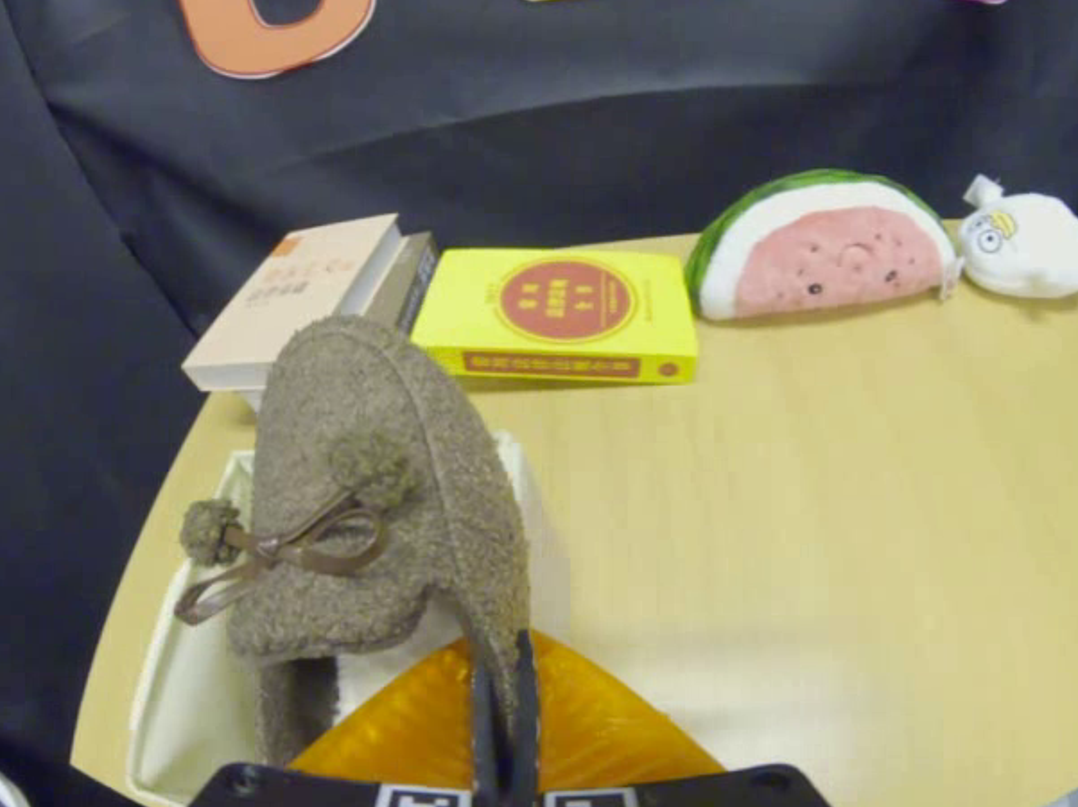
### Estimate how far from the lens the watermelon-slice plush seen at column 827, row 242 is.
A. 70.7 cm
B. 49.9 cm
B

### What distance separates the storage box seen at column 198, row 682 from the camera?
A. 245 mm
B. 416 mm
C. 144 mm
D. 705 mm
A

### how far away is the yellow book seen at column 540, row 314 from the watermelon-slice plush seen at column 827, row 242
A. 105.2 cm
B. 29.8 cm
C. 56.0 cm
B

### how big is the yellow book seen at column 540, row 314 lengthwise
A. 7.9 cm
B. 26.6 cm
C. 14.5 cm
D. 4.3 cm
B

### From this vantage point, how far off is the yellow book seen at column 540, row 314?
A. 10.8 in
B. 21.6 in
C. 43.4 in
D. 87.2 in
B

